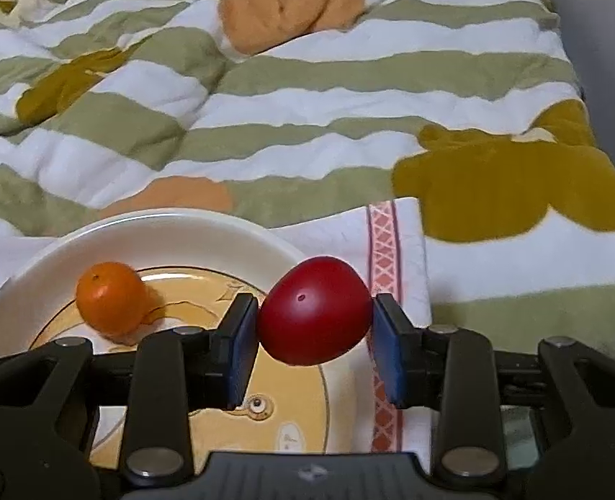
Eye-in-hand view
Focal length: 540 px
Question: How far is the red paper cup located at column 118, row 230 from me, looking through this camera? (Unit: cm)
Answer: I'd need a view that shows the red paper cup, and this one doesn't.

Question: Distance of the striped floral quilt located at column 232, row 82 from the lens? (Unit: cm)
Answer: 68.8 cm

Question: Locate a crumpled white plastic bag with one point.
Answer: I'd need a view that shows the crumpled white plastic bag, and this one doesn't.

